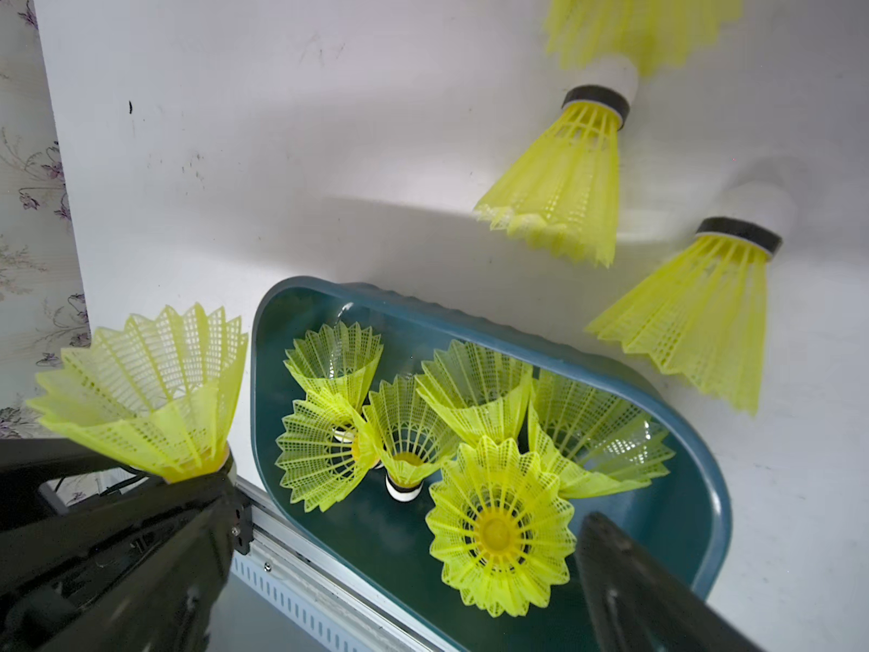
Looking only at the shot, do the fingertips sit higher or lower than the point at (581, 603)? In the shot, the fingertips appear higher than the point at (581, 603).
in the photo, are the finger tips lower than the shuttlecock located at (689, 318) Yes.
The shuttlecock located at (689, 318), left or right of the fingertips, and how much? Approximately 10.7cm right.
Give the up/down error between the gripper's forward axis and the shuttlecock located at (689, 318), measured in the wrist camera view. Roughly 3.0cm up.
